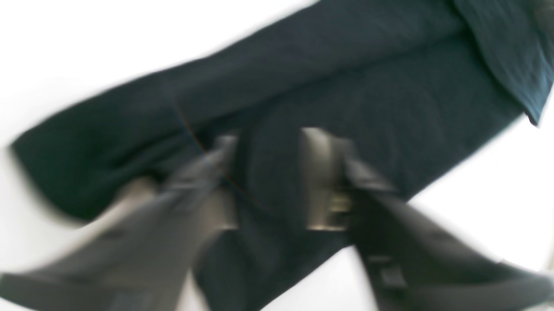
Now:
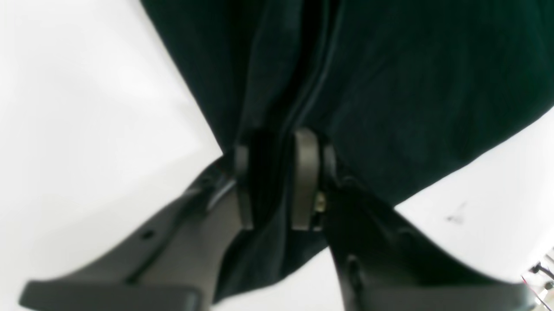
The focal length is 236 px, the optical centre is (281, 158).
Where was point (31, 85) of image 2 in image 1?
[86, 92]
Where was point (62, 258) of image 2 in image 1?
[39, 249]
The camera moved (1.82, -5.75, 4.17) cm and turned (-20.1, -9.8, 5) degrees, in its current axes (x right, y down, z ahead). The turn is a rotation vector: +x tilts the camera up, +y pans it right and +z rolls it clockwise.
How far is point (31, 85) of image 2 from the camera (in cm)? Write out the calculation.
In image 1: (86, 92)
Lens distortion: too large to triangulate
Depth by eye: about 12.9 cm
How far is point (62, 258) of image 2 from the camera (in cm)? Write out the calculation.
In image 1: (39, 249)
Lens distortion: too large to triangulate
Depth by eye: about 16.3 cm
